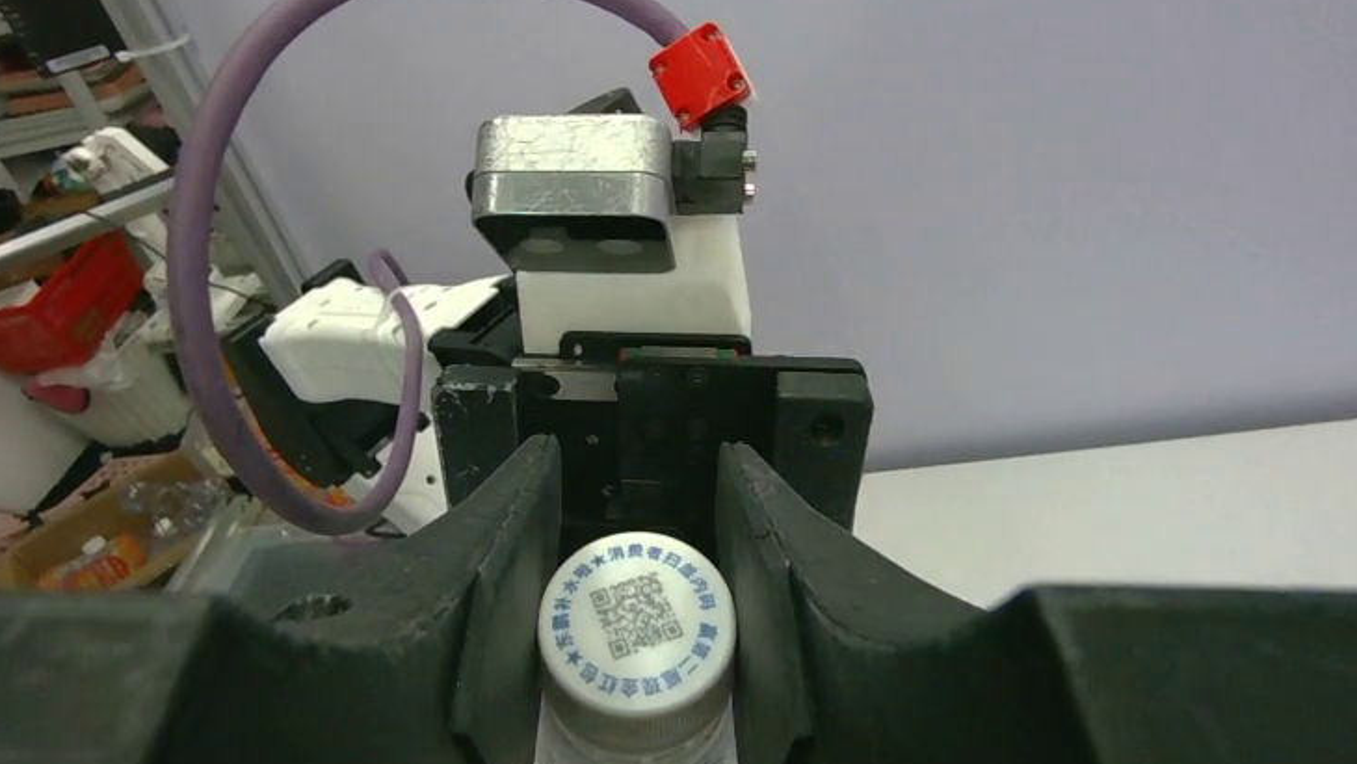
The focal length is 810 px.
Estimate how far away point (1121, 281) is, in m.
0.696
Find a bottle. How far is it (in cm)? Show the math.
Pixel: (634, 606)
Edges: (545, 669), (729, 669)
Apparent size = 729 - 545 = 184 px
True size ≈ 2.4 cm
Depth = focal length * true size / apparent size = 810 * 2.4 / 184 = 10.6 cm
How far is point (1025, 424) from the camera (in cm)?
79.8
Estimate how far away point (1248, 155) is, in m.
0.622
